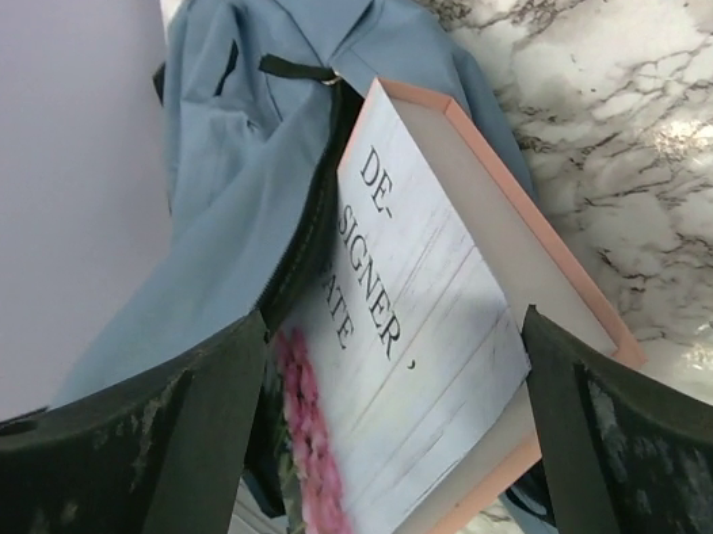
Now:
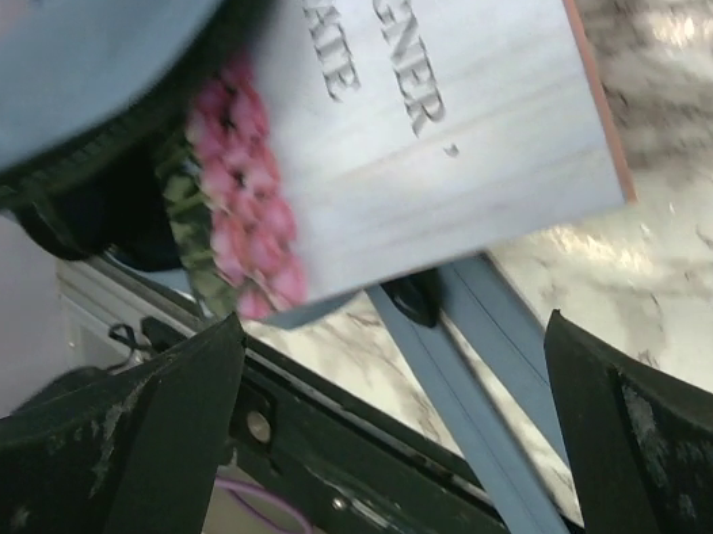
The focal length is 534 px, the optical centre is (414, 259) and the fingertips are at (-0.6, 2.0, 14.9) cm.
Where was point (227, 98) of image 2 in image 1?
[298, 374]
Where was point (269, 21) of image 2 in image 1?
[309, 302]
